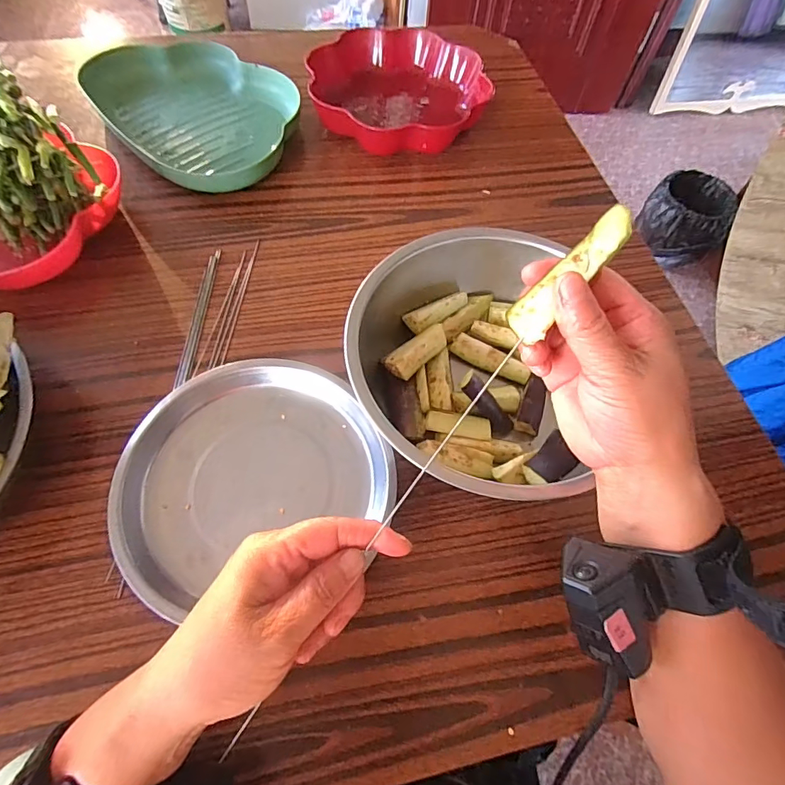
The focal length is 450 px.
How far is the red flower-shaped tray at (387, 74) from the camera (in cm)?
53.9
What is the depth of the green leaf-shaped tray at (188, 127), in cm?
51.3
